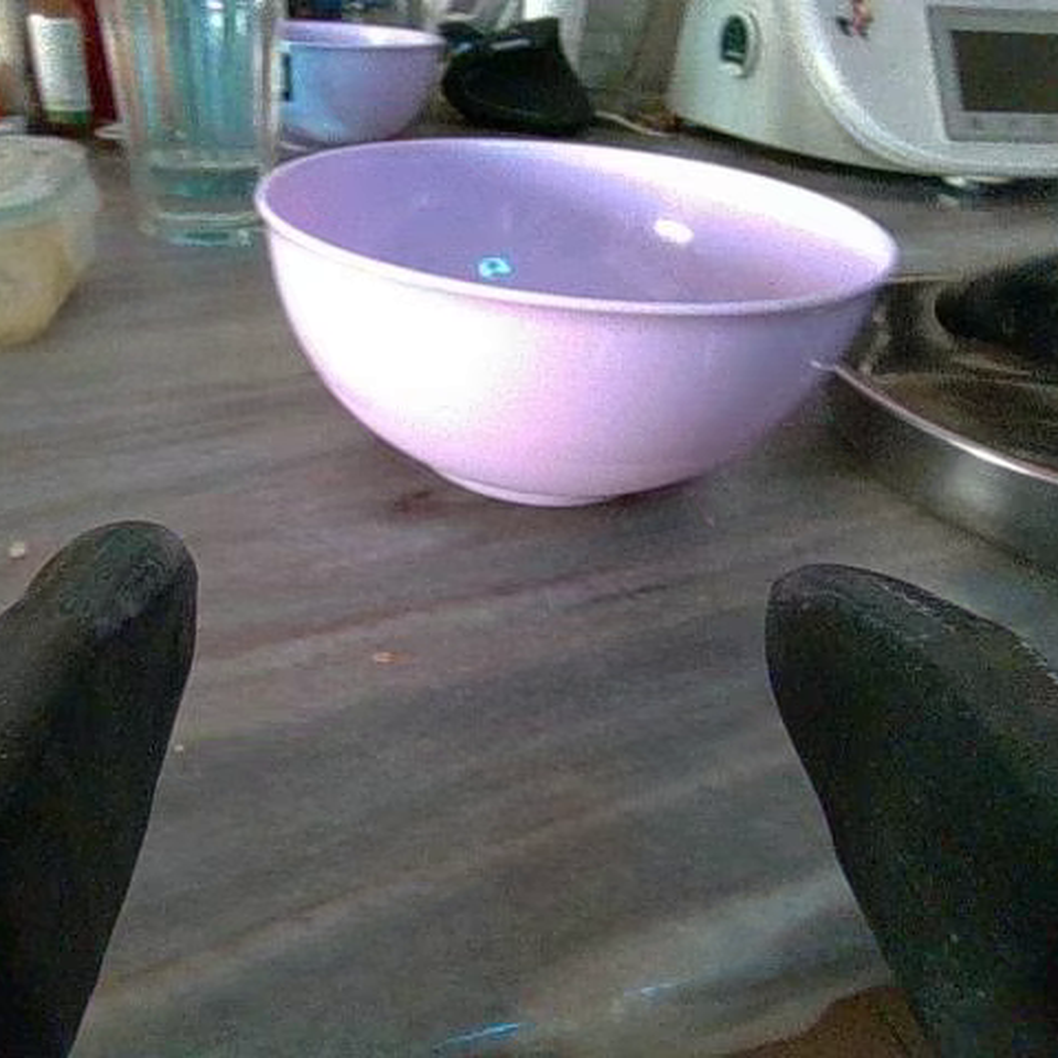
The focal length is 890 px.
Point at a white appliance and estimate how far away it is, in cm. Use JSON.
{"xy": [920, 76], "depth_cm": 50.7}
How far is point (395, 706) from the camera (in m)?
0.158
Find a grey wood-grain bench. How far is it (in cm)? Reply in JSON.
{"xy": [371, 730], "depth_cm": 15.3}
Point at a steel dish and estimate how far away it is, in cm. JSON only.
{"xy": [1008, 463], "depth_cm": 20.4}
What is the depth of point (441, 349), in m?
0.166
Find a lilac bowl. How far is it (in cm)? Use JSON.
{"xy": [567, 309], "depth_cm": 15.1}
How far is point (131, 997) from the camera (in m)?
0.114
